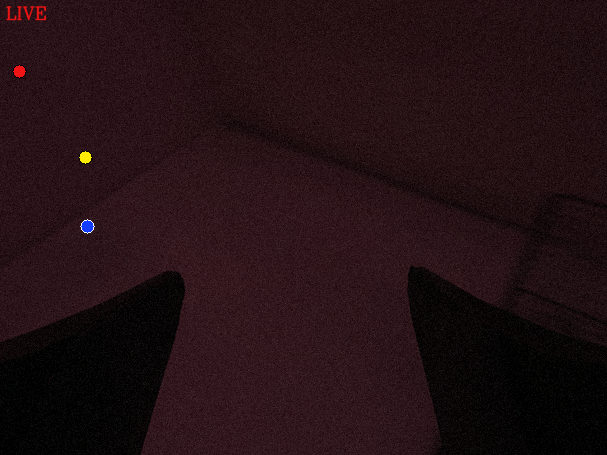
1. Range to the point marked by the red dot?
0.637 m.
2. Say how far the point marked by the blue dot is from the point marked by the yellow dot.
0.137 m.
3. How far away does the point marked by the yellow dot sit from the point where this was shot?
0.765 m.
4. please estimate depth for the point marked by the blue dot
0.755 m.
